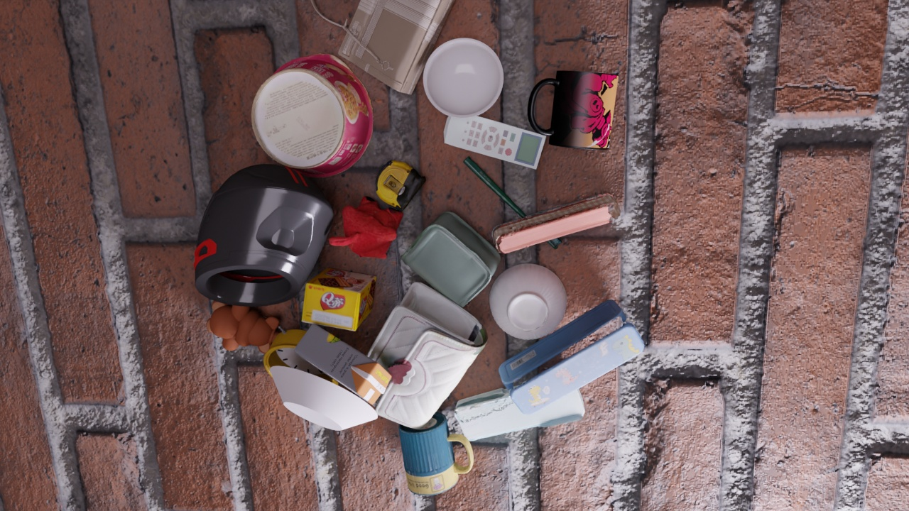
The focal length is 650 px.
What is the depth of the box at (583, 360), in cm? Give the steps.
Edge pixels: (510, 395), (632, 324)
Physical size ≈ 21.1 cm
Apparent size = sqrt((632 - 510)^2 + (395 - 324)^2) = 141 px
Distance = focal length * physical size / apparent size = 650 * 21.1 / 141 = 97.3 cm
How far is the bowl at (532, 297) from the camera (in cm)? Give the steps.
Edge pixels: (489, 302), (567, 302)
Physical size ≈ 11.6 cm
Apparent size = 567 - 489 = 78 px
Distance = focal length * physical size / apparent size = 650 * 11.6 / 78 = 96.7 cm
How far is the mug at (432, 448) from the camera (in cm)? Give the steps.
Edge pixels: (437, 412), (437, 494)
Physical size ≈ 13.1 cm
Apparent size = 494 - 412 = 82 px
Distance = focal length * physical size / apparent size = 650 * 13.1 / 82 = 103.8 cm
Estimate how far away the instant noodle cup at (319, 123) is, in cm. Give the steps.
Edge pixels: (315, 54), (315, 177)
Physical size ≈ 17.7 cm
Apparent size = 177 - 54 = 123 px
Distance = focal length * physical size / apparent size = 650 * 17.7 / 123 = 93.5 cm
